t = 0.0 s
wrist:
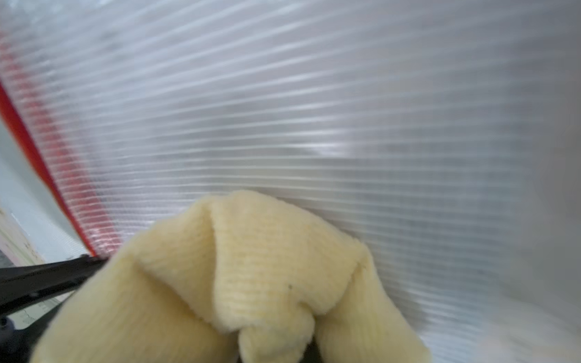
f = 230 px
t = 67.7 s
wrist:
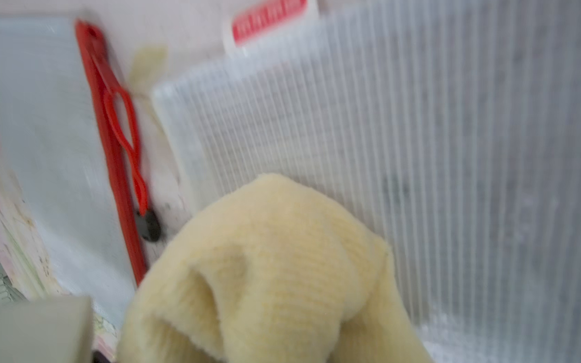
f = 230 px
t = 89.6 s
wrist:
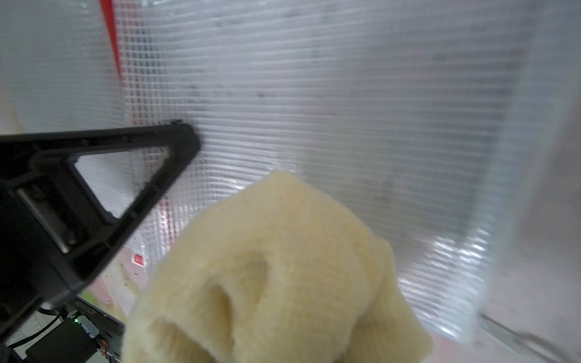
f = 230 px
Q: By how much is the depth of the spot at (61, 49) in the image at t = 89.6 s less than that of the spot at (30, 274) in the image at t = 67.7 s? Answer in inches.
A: 5.8 in
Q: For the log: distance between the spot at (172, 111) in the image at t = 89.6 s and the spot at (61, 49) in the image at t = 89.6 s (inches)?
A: 3.8 in
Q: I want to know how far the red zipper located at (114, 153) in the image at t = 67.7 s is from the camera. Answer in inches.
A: 4.7 in
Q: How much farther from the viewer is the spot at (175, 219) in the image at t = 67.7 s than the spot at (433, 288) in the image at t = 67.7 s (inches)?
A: 1.7 in
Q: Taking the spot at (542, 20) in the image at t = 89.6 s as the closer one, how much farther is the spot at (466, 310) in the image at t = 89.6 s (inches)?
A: 1.5 in
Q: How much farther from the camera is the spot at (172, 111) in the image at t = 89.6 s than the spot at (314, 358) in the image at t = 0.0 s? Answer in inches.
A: 2.4 in
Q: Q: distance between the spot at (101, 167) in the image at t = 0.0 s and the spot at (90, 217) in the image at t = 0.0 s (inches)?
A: 2.0 in
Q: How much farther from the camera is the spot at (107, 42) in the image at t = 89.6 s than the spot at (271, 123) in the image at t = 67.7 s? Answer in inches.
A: 1.8 in
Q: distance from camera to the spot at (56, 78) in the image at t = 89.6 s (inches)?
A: 6.1 in
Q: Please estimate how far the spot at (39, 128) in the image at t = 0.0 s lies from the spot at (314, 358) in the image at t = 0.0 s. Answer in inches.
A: 6.1 in
